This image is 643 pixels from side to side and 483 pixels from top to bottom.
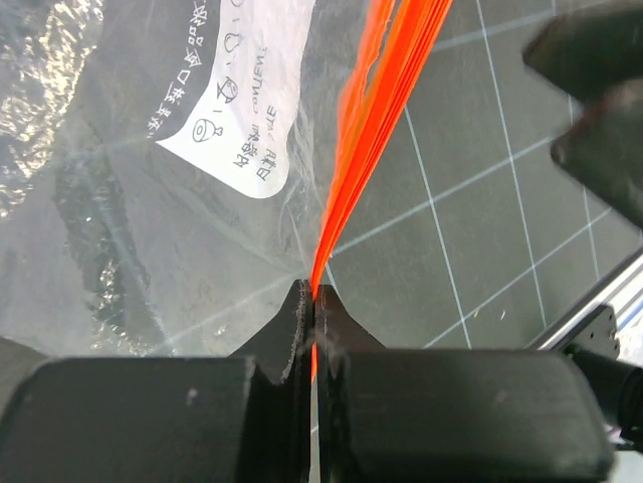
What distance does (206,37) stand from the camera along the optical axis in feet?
0.70

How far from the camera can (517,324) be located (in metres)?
0.38

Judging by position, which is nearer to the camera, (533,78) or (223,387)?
(223,387)

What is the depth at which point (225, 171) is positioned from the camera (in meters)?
0.23

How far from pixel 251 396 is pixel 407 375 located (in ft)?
0.05

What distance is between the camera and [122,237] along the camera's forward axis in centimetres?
20.4

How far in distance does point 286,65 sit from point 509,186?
0.23 meters

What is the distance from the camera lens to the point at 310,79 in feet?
0.81

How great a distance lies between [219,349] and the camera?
23.6 cm

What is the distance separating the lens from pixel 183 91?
8.32 inches

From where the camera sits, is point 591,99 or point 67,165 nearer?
point 591,99

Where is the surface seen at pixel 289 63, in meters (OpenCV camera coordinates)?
(-0.020, -0.110, 0.240)

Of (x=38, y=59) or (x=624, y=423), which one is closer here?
(x=38, y=59)

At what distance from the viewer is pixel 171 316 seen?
0.22 meters

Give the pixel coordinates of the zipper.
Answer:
[374, 151]

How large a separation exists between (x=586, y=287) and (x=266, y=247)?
37.7 centimetres

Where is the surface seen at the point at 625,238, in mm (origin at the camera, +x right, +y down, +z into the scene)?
(361, -6, 465)

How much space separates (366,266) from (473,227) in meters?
0.11
